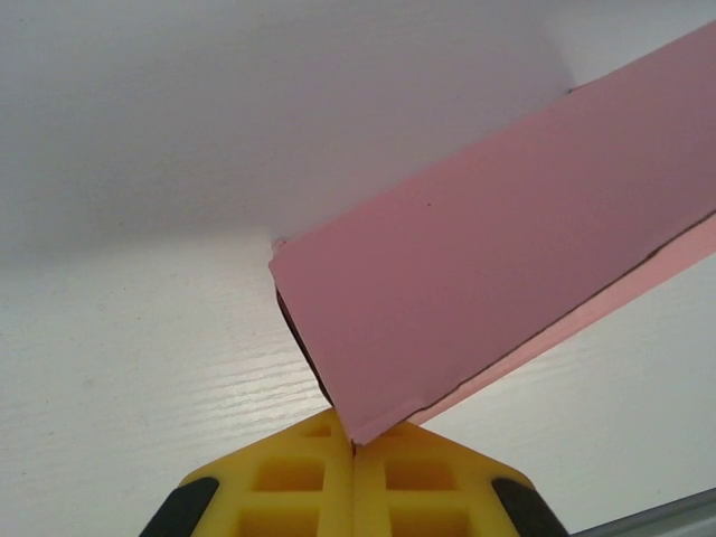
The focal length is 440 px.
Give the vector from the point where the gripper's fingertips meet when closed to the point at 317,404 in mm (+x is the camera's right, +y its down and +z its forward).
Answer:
(-18, 24, 97)

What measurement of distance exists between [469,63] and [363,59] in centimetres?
4.4

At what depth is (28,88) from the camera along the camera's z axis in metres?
0.145

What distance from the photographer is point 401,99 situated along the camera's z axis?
6.82 inches

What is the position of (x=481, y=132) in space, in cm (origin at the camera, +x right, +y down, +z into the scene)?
(5.3, -5.7, 18.3)

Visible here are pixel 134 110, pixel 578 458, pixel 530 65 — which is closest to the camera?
pixel 134 110

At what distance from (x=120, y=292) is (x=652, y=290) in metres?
0.241

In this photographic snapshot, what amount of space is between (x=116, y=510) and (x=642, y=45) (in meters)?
0.301

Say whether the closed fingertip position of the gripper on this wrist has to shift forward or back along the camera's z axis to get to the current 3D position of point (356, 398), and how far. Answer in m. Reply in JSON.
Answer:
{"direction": "back", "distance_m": 0.027}

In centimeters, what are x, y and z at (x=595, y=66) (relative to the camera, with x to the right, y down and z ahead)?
(10.5, -8.8, 18.9)

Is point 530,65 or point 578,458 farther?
point 578,458

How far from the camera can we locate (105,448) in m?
0.174

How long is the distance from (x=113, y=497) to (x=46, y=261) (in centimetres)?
10.0

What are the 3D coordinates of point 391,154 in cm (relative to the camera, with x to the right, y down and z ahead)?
(1.5, -4.6, 17.6)

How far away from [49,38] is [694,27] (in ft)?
0.854

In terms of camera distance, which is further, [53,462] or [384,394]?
[53,462]

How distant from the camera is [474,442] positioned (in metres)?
0.210

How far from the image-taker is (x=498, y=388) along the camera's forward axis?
20.7 centimetres

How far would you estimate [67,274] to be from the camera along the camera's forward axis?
15.9 cm

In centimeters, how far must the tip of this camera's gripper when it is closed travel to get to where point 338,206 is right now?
10.2

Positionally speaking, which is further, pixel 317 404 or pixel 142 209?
pixel 317 404

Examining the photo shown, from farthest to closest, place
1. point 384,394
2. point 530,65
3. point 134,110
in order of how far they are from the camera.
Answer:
point 530,65, point 134,110, point 384,394

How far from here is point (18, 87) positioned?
0.145 m

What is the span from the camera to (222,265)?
17.0cm

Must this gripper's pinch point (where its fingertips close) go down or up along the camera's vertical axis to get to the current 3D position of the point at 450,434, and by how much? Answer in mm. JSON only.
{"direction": "down", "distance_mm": 44}

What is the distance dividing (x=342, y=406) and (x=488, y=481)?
0.93 inches

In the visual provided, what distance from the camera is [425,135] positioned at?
17.8 centimetres
